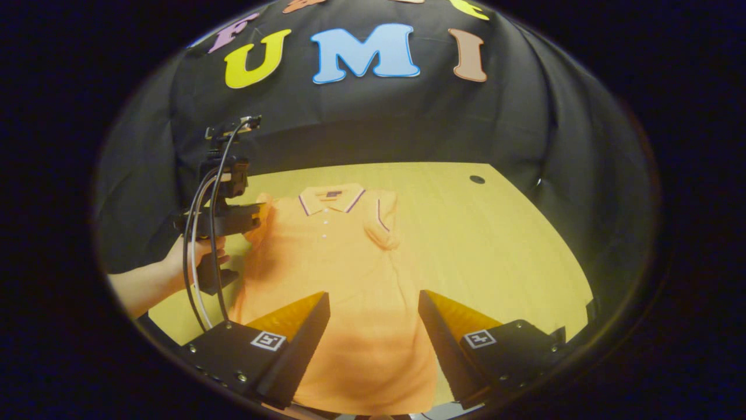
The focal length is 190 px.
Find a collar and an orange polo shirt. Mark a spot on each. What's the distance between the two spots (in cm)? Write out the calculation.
Collar: at (348, 191), depth ≈ 45.2 cm
Orange polo shirt: at (324, 241), depth ≈ 32.8 cm
Difference across the image ≈ 12.1 cm
Depth difference = 45.2 − 32.8 = 12.4 cm
Total distance = √(difference across the image² + depth difference²) = √(12.1² + 12.4²) = 17.3 cm
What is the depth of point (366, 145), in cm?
58.2
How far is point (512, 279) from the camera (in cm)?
23.8
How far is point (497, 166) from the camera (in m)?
0.634
